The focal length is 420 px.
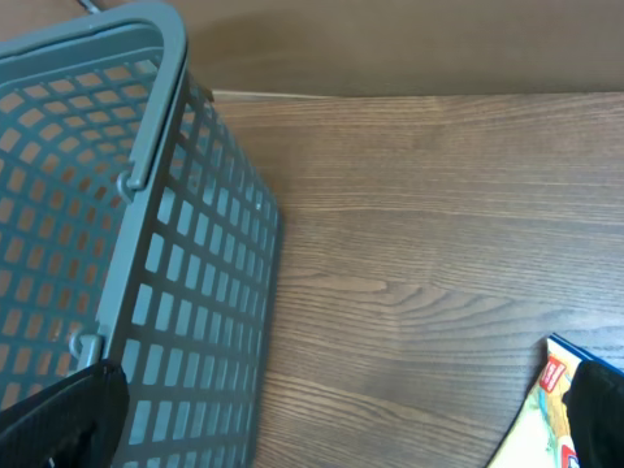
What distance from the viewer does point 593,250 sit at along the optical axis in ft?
1.319

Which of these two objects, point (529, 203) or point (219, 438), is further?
point (529, 203)

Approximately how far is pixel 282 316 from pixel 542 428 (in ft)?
0.955

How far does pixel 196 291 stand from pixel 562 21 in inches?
17.13

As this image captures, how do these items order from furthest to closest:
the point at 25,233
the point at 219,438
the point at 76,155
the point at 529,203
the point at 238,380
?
the point at 76,155 > the point at 25,233 > the point at 529,203 > the point at 238,380 > the point at 219,438

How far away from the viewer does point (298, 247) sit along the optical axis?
1.753 feet

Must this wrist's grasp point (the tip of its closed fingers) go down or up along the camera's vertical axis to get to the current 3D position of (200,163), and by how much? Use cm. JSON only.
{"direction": "up", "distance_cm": 9.2}

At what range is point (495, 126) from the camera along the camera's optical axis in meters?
0.492

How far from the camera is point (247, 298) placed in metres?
0.426

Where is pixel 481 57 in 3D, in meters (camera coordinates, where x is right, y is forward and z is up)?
(0.199, 0.480, 0.206)

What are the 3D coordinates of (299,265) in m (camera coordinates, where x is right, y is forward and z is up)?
(-0.014, 0.524, -0.039)

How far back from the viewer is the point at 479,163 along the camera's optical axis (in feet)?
1.587

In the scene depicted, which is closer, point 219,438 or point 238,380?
point 219,438

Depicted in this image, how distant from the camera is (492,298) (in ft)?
1.387

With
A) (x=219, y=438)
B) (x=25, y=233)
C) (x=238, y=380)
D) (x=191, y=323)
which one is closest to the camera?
(x=191, y=323)

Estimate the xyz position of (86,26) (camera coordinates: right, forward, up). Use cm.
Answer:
(-18.9, 36.7, 17.5)

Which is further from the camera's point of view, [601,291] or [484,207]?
[484,207]

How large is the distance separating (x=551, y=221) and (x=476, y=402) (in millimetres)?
202

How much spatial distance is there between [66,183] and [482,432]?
53.2cm

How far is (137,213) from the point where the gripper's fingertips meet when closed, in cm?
21.1

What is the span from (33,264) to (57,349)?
0.328 ft

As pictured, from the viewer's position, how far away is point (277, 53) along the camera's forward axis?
595 mm

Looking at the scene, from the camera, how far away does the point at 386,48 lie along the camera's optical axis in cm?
51.8

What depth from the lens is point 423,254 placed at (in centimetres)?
46.9

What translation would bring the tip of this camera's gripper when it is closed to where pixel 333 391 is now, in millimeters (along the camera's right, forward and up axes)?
(18, 355, -135)

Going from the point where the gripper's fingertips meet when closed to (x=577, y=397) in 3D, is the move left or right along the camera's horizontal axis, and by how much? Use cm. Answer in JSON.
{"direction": "right", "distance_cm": 4.7}

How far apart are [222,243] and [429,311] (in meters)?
0.225
